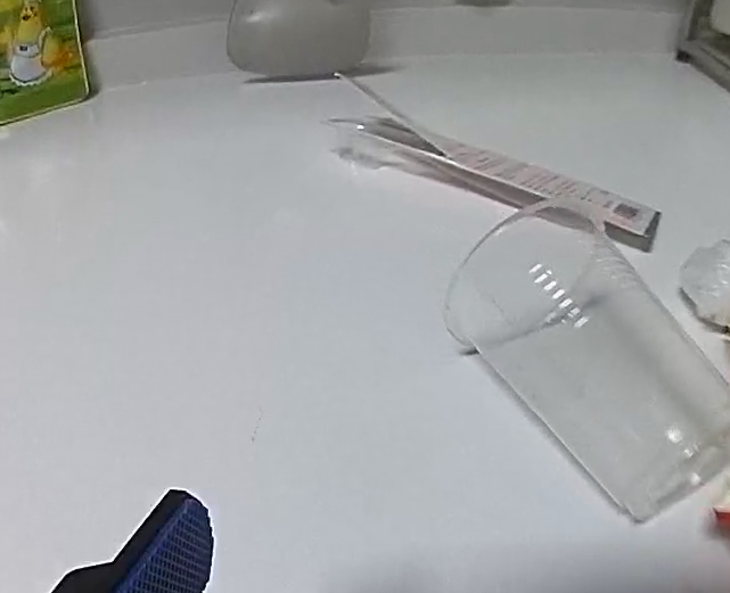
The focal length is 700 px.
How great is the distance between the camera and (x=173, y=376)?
263 mm

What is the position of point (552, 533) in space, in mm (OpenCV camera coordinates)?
(57, 75, 205)

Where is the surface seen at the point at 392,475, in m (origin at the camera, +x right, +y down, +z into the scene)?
(0.008, 0.059, 0.226)

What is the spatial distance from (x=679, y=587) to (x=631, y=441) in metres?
0.06

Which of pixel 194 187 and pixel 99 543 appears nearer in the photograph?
pixel 99 543

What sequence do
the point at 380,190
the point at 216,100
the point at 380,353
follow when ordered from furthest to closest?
the point at 216,100
the point at 380,190
the point at 380,353

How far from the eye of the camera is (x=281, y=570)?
200 mm

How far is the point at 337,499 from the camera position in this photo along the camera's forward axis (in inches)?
8.64

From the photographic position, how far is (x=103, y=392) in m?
0.26

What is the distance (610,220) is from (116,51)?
365mm

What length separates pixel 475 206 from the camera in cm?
34.9

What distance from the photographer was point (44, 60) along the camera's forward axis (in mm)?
437

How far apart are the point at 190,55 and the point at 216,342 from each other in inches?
11.34

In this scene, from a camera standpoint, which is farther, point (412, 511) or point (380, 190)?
point (380, 190)

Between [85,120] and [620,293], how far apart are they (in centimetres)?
36.1

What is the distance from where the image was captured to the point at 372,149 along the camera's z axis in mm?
398

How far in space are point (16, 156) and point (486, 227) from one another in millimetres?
303

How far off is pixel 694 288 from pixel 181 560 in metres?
0.24

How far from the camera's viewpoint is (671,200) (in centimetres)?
35.7

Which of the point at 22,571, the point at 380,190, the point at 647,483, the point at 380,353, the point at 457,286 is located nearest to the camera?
the point at 22,571

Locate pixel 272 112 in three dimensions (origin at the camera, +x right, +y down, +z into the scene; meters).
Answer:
(-0.062, -0.118, 0.439)

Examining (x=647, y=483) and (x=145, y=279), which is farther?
(x=145, y=279)

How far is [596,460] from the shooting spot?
8.88 inches
